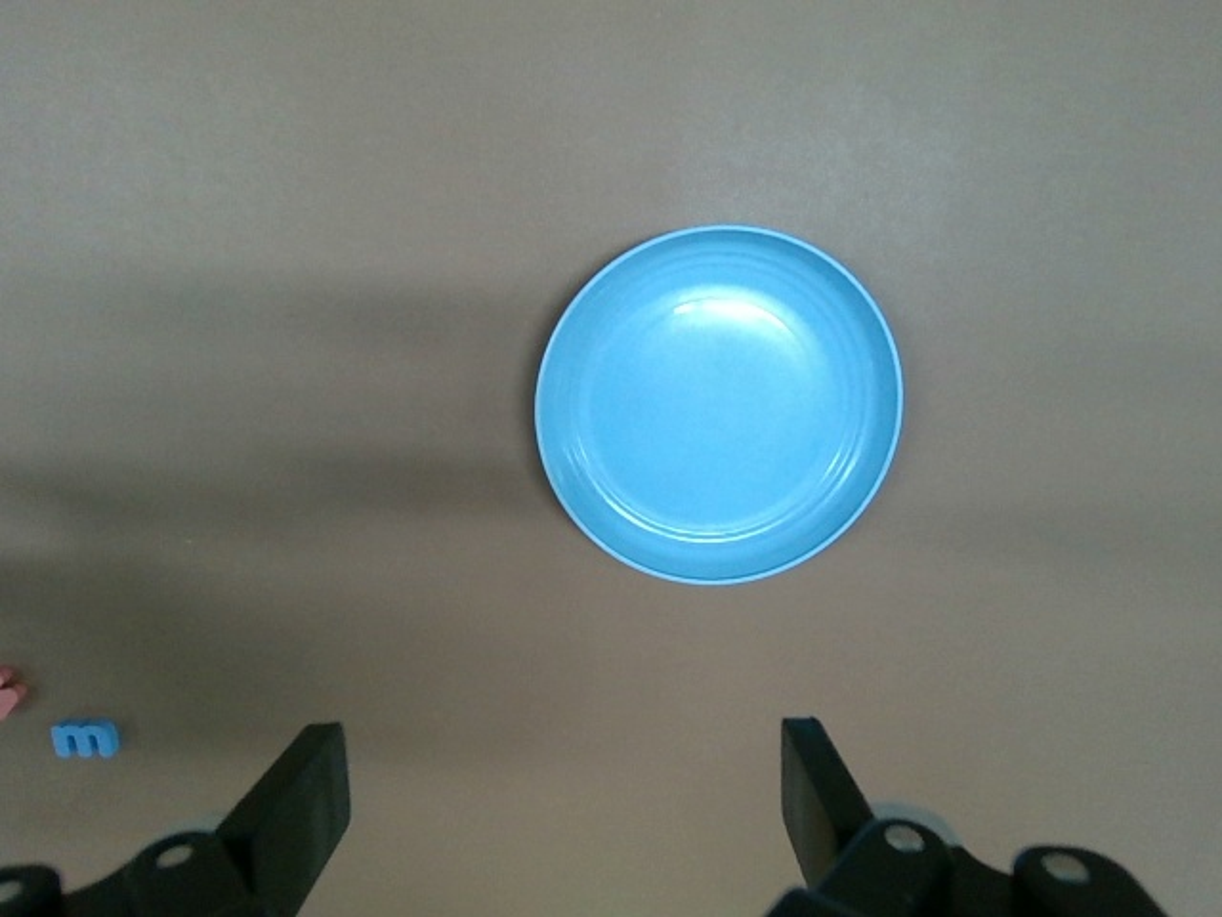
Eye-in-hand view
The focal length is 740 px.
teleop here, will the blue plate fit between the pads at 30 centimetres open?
Yep

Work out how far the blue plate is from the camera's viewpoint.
41.4 centimetres

